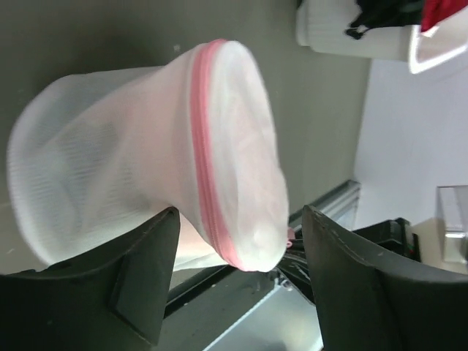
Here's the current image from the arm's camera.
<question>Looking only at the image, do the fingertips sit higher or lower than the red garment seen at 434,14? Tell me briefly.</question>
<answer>The fingertips are lower in the image.</answer>
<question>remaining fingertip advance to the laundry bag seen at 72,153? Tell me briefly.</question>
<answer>Estimated 39 mm.</answer>
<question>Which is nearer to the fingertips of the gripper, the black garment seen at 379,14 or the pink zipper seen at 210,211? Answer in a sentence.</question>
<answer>The closer one is the pink zipper.</answer>
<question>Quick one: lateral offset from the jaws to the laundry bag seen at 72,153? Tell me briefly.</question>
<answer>Best guess: 103 mm left.</answer>
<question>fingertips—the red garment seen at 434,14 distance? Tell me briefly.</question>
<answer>About 400 mm from the red garment seen at 434,14.</answer>
